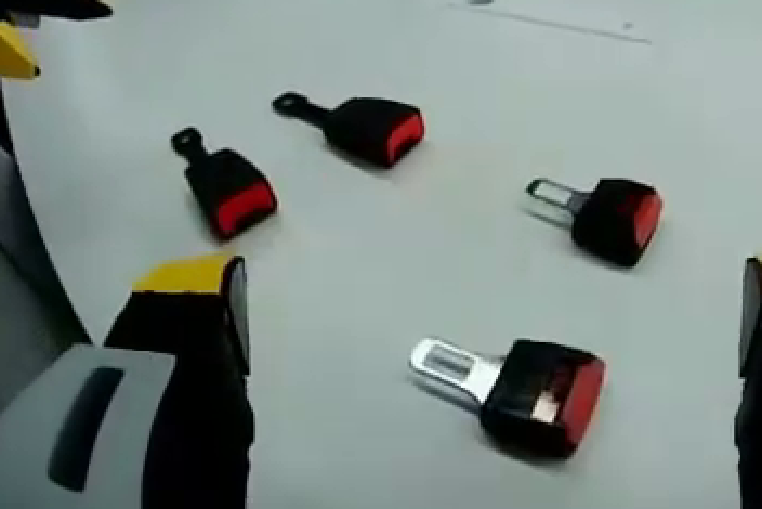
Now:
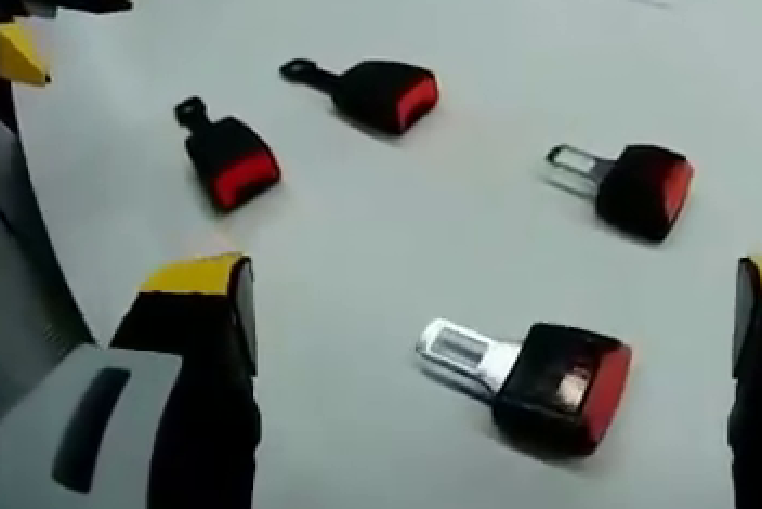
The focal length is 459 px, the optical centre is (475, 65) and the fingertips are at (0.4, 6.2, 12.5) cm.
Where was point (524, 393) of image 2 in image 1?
[507, 402]
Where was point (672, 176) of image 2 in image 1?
[642, 208]
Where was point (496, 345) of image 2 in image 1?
[482, 360]
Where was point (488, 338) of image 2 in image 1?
[474, 355]
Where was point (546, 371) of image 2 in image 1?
[528, 382]
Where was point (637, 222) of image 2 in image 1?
[610, 249]
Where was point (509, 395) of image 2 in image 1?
[495, 404]
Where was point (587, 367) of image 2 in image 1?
[565, 378]
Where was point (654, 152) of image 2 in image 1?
[626, 185]
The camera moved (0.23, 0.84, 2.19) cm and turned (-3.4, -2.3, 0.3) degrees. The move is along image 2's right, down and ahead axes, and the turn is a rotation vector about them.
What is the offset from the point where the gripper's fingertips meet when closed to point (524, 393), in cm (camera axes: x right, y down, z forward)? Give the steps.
Same point in image 1: (507, 402)
Lens distortion: too large to triangulate
Estimated depth ≈ 14.3 cm
Right of the camera ≈ 1.9 cm
Down from the camera ≈ 12.7 cm
Offset = (right, down, depth) - fingertips = (1.9, 12.7, 14.3) - (0.4, 6.2, 12.5) = (1.5, 6.5, 1.8) cm
Would the fingertips close on that exact spot? no
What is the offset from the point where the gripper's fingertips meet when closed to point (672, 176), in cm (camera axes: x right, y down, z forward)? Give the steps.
Same point in image 1: (642, 208)
Lens distortion: too large to triangulate
Estimated depth ≈ 24.2 cm
Right of the camera ≈ 11.3 cm
Down from the camera ≈ 6.4 cm
Offset = (right, down, depth) - fingertips = (11.3, 6.4, 24.2) - (0.4, 6.2, 12.5) = (10.9, 0.2, 11.7) cm
Would the fingertips close on that exact spot? no
